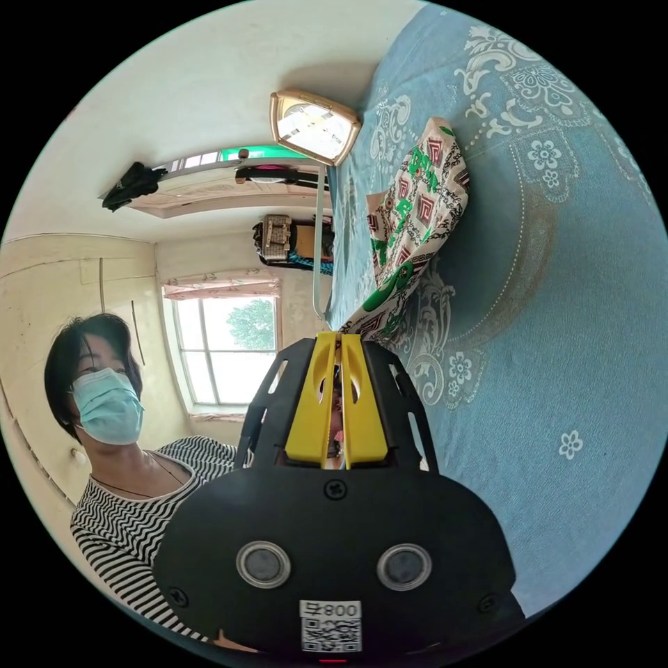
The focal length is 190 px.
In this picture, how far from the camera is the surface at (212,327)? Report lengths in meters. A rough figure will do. approximately 3.7m
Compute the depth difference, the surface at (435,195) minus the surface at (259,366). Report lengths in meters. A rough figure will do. approximately -4.0m
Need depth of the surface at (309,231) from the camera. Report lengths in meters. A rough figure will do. approximately 2.6m
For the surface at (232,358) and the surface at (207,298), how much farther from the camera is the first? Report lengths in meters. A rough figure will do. approximately 0.8m
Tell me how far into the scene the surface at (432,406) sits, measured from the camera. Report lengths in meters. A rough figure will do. approximately 0.3m
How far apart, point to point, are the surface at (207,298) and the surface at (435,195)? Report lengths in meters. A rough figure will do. approximately 4.1m
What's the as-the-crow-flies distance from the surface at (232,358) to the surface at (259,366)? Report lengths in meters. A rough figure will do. approximately 0.7m
